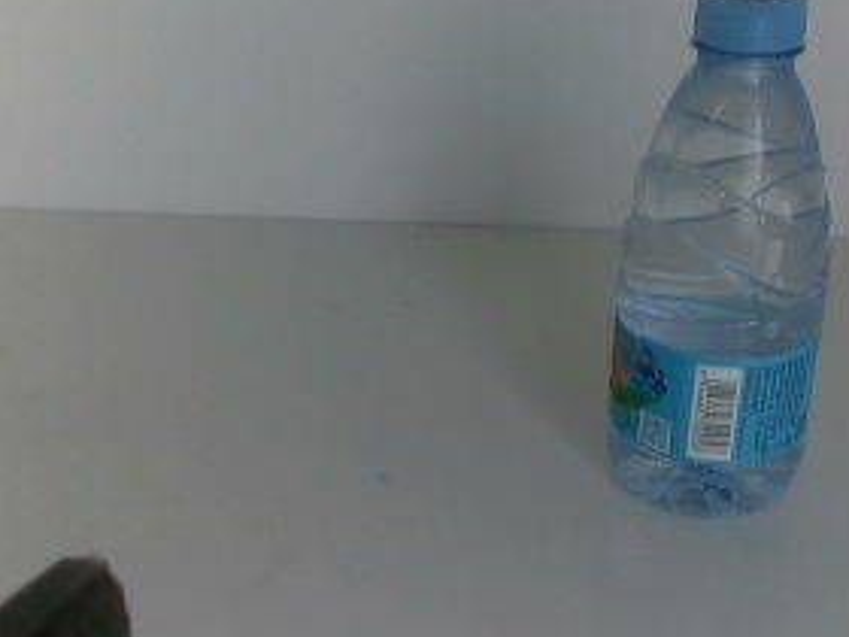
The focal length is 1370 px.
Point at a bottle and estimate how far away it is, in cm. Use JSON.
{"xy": [729, 229], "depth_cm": 40.5}
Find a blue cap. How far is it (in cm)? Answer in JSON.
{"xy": [747, 16], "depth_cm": 38.4}
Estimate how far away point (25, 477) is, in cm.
45.7
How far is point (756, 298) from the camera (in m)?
0.413
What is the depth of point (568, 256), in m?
0.648
